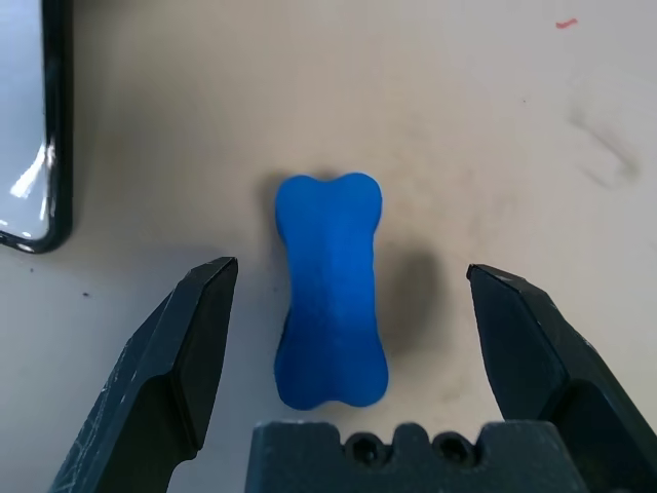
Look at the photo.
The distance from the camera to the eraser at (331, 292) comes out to 11.5 cm.
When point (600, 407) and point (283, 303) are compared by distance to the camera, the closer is point (600, 407).
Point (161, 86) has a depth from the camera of 14.2 cm.
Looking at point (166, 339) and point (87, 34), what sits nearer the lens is point (166, 339).
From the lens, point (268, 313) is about 13.1 cm away.
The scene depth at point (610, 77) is 15.0 cm.
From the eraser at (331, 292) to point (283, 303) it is 2.3 cm.
